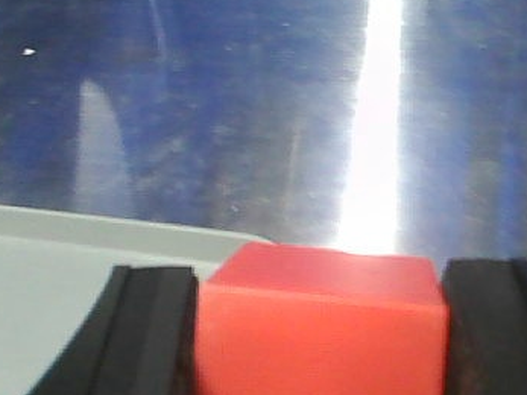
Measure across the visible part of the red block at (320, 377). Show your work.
Physical size ≈ 3.2 cm
Opposite edges: (194, 368), (442, 386)
Size in pixels = √((442 − 194)² + (386 − 368)²) = 249 px
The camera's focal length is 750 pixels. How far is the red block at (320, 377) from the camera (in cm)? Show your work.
Distance from the camera = focal length × physical size ÷ size in pixels = 750 × 3.2 ÷ 249 = 9.6 cm
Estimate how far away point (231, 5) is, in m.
0.494
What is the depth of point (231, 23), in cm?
48.2
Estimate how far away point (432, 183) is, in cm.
37.8
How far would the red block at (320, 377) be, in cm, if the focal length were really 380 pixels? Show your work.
Distance from the camera = focal length × physical size ÷ size in pixels = 380 × 3.2 ÷ 249 = 4.9 cm
